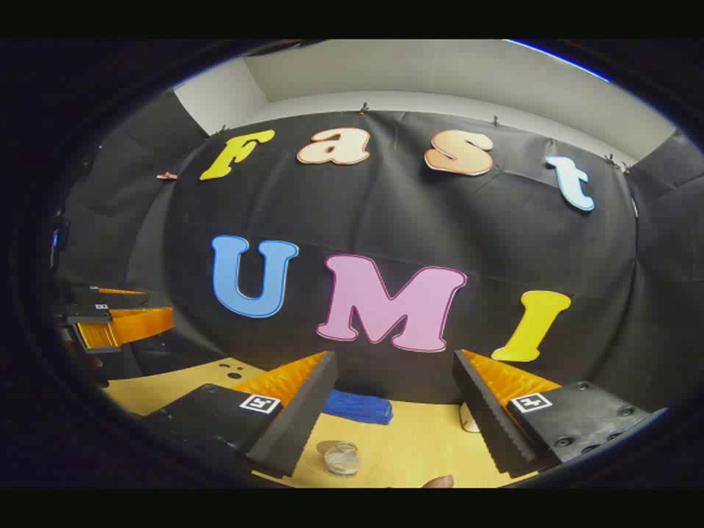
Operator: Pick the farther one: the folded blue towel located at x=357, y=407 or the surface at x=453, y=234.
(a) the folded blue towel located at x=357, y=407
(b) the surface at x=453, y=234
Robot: (a) the folded blue towel located at x=357, y=407
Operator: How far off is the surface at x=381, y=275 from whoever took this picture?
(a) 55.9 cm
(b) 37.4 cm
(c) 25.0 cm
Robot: (a) 55.9 cm
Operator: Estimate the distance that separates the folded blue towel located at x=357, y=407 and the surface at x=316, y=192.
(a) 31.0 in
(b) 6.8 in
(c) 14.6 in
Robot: (a) 31.0 in
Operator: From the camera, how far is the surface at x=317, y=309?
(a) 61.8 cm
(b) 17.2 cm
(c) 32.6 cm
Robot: (a) 61.8 cm
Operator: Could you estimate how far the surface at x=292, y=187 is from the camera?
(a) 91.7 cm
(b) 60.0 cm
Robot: (b) 60.0 cm
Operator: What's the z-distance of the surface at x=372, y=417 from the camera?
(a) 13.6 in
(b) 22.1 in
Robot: (b) 22.1 in
